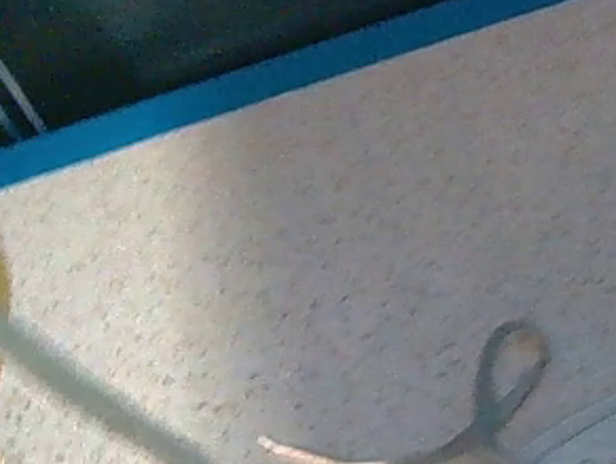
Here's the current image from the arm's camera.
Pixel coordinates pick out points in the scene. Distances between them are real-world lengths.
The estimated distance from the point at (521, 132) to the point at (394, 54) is 0.13 m.
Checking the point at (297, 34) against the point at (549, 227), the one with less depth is the point at (549, 227).
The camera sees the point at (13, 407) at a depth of 0.42 m.
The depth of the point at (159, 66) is 0.60 m.
